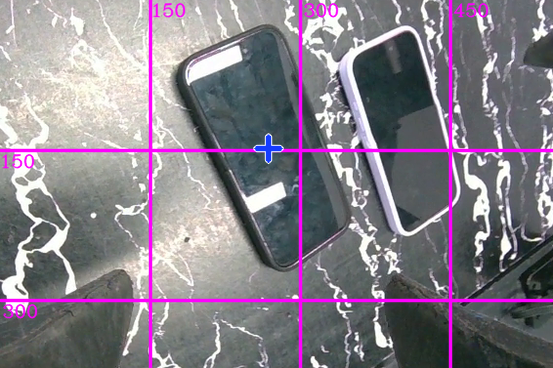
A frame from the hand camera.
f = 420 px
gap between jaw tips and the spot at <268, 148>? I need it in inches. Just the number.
5.5

